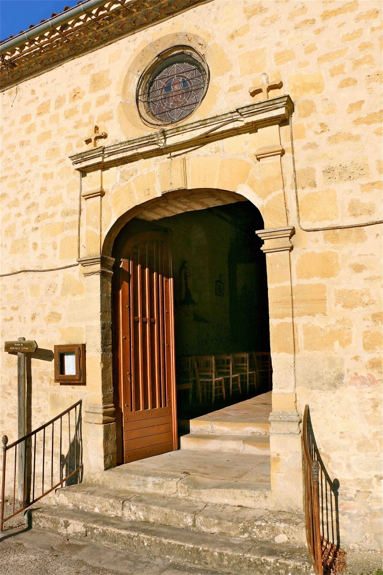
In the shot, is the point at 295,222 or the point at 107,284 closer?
the point at 295,222

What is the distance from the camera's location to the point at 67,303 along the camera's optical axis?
543 cm

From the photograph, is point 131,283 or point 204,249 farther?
point 204,249

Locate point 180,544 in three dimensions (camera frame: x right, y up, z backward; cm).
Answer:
(-8, -201, -362)

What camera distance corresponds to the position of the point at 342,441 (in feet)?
12.3

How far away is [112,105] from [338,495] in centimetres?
458

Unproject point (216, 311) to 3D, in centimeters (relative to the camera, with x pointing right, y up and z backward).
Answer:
(55, -51, -1006)

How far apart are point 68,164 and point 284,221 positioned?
292cm

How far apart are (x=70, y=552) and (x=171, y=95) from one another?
4621 mm

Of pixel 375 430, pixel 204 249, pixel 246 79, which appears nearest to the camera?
pixel 375 430

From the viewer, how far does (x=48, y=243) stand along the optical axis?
5688 millimetres

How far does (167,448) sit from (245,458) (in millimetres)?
993

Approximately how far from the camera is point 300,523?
139 inches

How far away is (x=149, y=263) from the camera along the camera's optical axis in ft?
18.5

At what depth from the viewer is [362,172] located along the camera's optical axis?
12.7ft

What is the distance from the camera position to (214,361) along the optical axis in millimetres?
7711

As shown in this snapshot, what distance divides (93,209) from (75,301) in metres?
1.07

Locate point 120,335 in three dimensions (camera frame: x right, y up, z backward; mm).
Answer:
(-787, -532, -5168)

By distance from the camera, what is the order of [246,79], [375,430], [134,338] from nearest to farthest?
[375,430] → [246,79] → [134,338]

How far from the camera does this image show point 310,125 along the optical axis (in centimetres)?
412

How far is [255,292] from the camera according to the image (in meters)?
12.9

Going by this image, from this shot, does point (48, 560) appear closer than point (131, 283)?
Yes

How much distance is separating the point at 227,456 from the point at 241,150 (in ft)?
10.6
